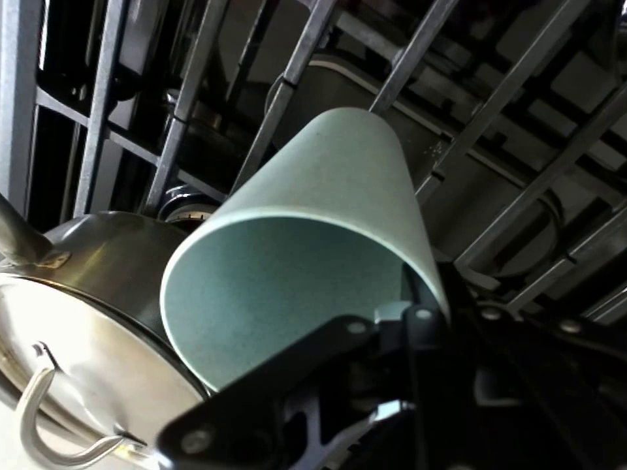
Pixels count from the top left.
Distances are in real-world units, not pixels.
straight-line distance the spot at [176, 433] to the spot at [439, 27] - 9 inches
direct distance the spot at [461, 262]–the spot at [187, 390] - 8 inches
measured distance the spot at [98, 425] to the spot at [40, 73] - 9 inches
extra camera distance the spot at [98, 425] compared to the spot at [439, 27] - 4 inches
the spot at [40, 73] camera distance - 13 inches
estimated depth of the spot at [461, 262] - 13 inches
